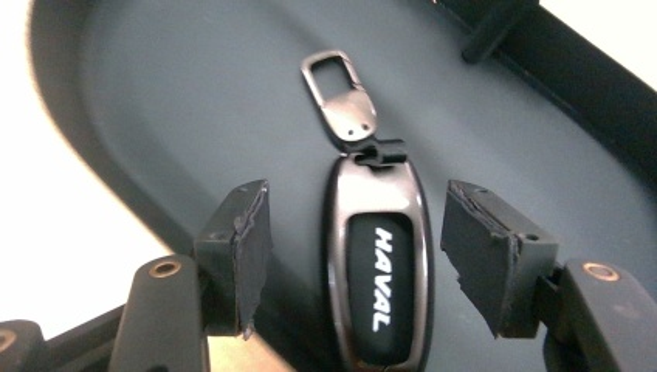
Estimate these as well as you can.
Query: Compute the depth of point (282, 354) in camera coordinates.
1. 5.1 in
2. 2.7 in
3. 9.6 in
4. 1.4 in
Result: 1
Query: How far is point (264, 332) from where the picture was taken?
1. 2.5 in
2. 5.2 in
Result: 2
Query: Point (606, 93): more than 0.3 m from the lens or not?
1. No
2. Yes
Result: 1
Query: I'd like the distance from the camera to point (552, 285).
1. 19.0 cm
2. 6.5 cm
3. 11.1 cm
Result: 2
